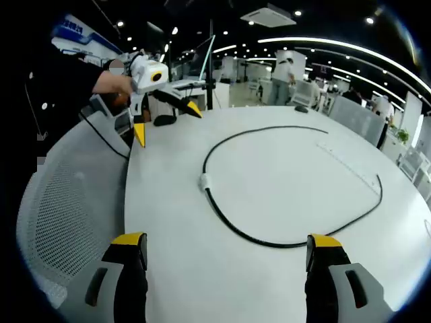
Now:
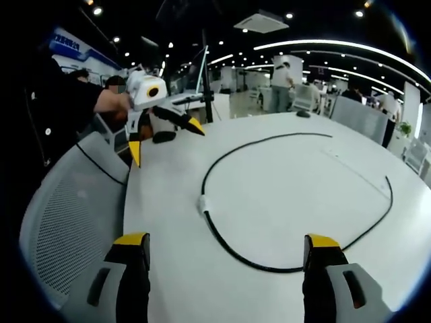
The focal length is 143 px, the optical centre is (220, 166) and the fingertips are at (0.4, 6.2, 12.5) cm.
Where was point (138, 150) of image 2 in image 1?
[143, 131]
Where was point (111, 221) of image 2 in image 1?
[112, 198]
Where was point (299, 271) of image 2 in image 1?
[294, 248]
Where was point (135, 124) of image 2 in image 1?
[138, 107]
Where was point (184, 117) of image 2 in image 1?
[183, 101]
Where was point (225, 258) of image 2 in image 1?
[224, 232]
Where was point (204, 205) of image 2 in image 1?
[205, 183]
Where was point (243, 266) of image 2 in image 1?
[241, 240]
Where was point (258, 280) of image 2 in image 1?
[256, 253]
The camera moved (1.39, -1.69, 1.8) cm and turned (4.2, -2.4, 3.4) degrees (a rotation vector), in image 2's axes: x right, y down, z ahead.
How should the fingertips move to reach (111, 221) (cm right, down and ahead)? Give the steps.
In image 1: (112, 198)
Lens distortion: too large to triangulate
Estimated depth ≈ 20.5 cm
Right of the camera ≈ -21.5 cm
Down from the camera ≈ 10.8 cm
From the fingertips = (right, down, depth) - fingertips = (-21.5, 10.8, 20.5) - (0.4, 6.2, 12.5) = (-21.9, 4.6, 8.0) cm
Is that point where the fingertips would close? no
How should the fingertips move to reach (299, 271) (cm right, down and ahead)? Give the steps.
In image 1: (294, 248)
Lens distortion: too large to triangulate
Estimated depth ≈ 13.1 cm
Right of the camera ≈ 10.6 cm
Down from the camera ≈ 14.1 cm
From the fingertips = (right, down, depth) - fingertips = (10.6, 14.1, 13.1) - (0.4, 6.2, 12.5) = (10.2, 7.9, 0.6) cm
Is that point where the fingertips would close? no
